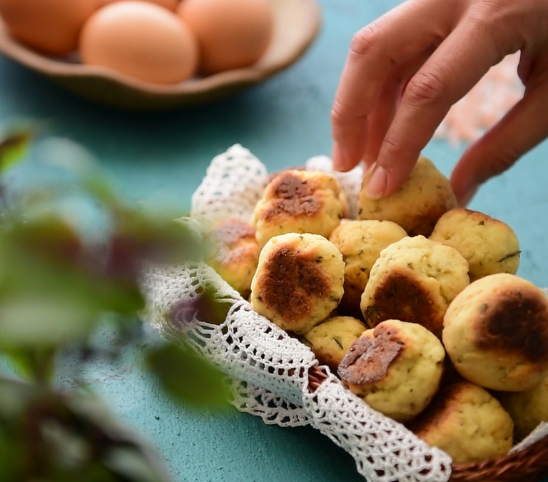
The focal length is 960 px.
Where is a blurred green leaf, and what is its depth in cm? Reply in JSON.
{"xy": [188, 376], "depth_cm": 27.3}
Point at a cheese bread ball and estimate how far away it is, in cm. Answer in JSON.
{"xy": [394, 368], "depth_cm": 41.9}
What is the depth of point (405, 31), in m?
0.497
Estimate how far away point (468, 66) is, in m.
0.475
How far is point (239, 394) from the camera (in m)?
0.474
